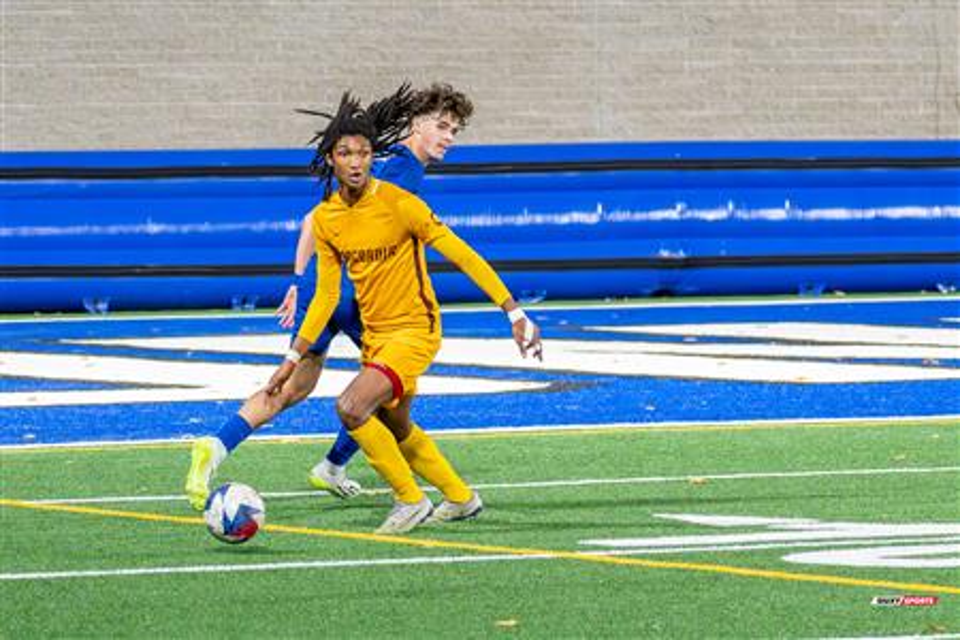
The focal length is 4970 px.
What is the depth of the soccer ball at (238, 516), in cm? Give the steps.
Opposite edges: (203, 512), (266, 512)
Physical size: about 22.8 cm
Size in the image = 266 - 203 = 63 px
Depth = focal length * physical size / size in the image = 4970 * 22.8 / 63 = 1798.7 cm
